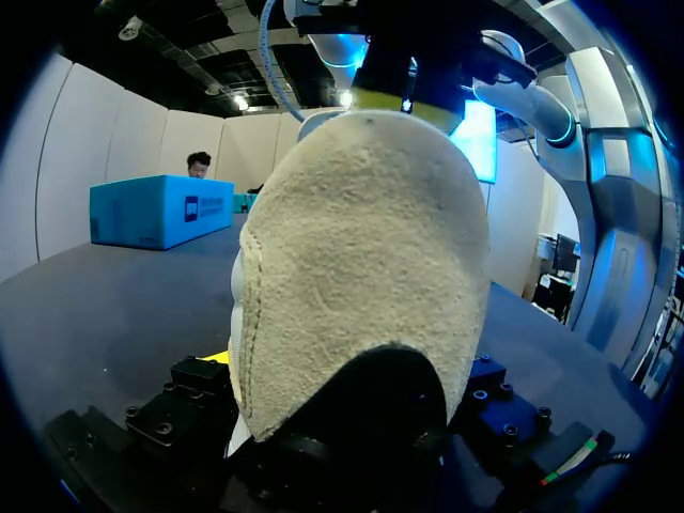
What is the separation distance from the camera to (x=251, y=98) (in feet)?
12.608

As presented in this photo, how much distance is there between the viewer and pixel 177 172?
1.936m

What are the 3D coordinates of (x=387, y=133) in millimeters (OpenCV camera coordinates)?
(11, -29, 44)

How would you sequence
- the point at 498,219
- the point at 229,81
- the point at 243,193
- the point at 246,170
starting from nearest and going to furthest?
1. the point at 243,193
2. the point at 498,219
3. the point at 246,170
4. the point at 229,81

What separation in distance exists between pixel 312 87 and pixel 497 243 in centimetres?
422.4

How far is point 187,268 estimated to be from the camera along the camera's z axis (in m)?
0.266

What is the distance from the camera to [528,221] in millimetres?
1934

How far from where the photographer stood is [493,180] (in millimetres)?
1229

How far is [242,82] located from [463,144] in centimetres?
466.3

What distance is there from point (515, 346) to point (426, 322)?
20.6 cm

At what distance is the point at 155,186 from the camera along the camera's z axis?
0.289 m

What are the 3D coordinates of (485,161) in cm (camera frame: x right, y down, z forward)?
(102.6, -70.1, 123.7)

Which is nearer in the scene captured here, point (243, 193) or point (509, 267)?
point (243, 193)

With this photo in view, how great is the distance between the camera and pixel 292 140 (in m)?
2.190

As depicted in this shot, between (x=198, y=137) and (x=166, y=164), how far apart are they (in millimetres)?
524

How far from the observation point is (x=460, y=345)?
48 mm

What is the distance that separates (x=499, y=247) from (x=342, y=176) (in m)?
2.695

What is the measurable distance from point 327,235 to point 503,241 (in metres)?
2.719

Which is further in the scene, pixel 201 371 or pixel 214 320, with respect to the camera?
pixel 214 320

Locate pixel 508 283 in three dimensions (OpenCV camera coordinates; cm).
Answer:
(200.0, 26.5, 213.9)

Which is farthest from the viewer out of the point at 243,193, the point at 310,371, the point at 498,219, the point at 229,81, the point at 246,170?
the point at 229,81

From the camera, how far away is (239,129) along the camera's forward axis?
7.321ft
